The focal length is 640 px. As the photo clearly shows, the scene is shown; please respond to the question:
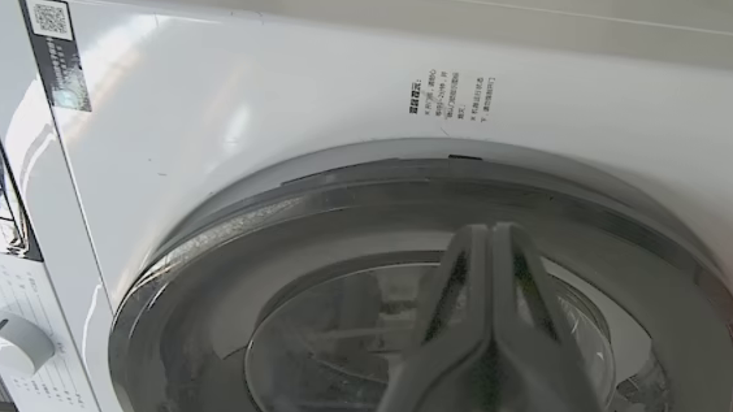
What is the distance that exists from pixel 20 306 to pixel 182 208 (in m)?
0.191

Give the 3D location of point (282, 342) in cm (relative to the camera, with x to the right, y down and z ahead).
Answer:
(-6.4, 10.6, 53.1)

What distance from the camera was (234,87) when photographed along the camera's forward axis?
378 mm

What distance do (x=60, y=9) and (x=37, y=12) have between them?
0.014 meters

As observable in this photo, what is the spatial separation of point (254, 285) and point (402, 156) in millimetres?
150

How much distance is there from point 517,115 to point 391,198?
8.8 cm

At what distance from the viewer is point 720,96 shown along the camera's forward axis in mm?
337

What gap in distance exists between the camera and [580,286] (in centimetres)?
40.9

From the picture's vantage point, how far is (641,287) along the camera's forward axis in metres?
0.396

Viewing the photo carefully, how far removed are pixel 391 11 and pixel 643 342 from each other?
11.41 inches

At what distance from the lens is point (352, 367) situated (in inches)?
22.29

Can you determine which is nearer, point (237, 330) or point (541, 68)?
point (541, 68)

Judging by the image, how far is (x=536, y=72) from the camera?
0.345 m

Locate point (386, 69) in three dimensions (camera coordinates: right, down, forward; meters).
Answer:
(0.011, -0.077, 0.356)

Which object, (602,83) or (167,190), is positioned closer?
(602,83)

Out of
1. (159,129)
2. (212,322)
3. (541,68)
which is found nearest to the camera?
(541,68)

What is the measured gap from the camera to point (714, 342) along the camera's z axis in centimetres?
42.1

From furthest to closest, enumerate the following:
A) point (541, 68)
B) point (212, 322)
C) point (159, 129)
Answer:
point (212, 322) > point (159, 129) > point (541, 68)

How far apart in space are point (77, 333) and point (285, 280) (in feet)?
0.653

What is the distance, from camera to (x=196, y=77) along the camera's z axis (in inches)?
14.84

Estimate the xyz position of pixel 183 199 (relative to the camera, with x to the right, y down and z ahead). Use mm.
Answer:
(-117, -6, 438)

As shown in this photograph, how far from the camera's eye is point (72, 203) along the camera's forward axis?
1.501 ft
